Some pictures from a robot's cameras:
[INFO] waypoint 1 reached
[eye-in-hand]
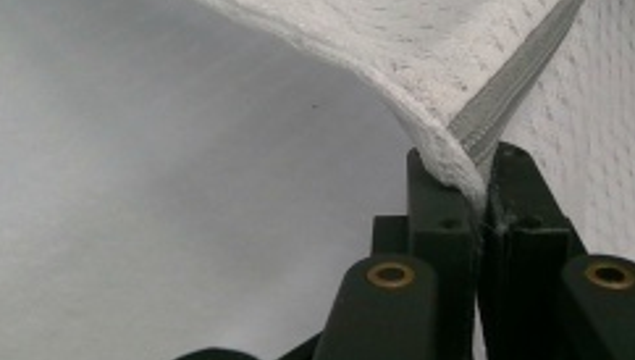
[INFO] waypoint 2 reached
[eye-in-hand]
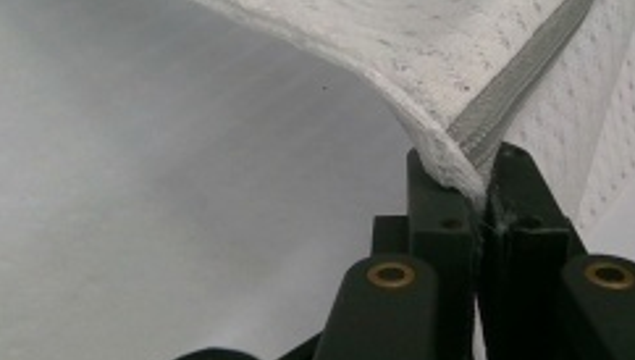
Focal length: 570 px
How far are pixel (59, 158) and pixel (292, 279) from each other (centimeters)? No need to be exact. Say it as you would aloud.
six centimetres

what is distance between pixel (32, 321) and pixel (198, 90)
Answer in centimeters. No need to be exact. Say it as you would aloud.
six centimetres

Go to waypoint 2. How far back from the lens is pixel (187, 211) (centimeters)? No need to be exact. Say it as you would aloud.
fourteen centimetres

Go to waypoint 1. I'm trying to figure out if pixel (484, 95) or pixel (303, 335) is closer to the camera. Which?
pixel (484, 95)

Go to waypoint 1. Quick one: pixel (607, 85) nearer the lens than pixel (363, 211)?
nope

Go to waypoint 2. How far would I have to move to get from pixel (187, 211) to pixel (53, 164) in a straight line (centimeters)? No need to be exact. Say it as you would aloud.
three centimetres

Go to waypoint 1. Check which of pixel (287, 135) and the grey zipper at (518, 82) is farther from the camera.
pixel (287, 135)

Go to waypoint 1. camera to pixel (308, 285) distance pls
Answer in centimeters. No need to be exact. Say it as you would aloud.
fourteen centimetres

